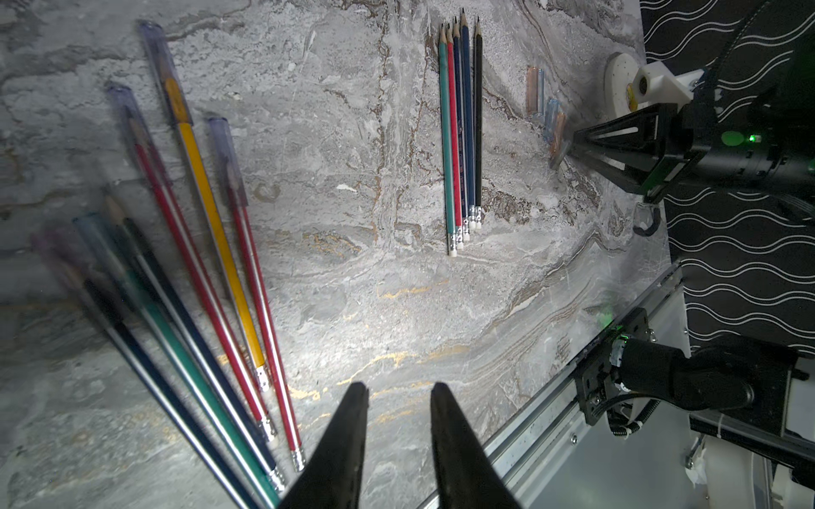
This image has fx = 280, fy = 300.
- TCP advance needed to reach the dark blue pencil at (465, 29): 24.8 cm
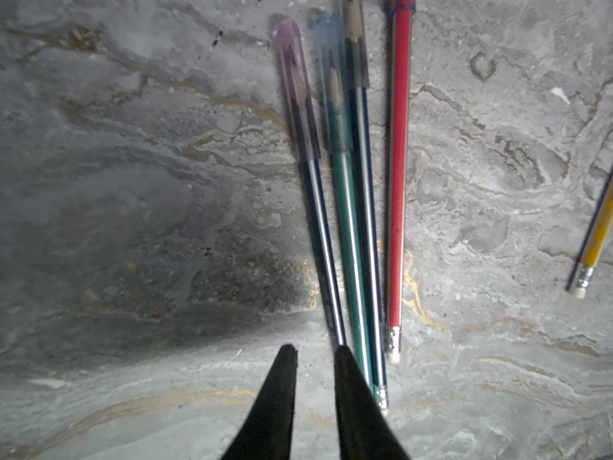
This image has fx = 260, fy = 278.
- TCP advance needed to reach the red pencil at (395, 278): 3.8 cm
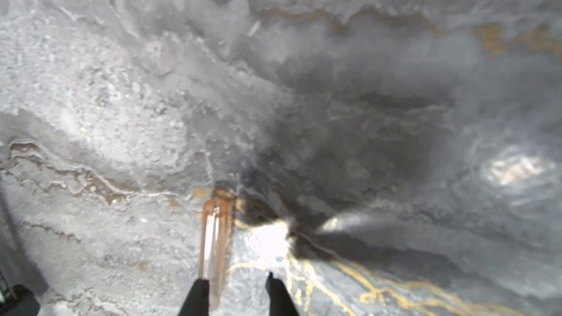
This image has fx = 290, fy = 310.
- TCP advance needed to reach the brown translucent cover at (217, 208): 2.4 cm
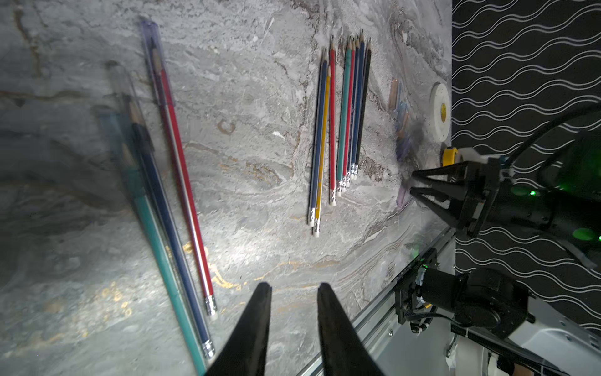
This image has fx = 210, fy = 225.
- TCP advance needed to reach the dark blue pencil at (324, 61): 20.4 cm
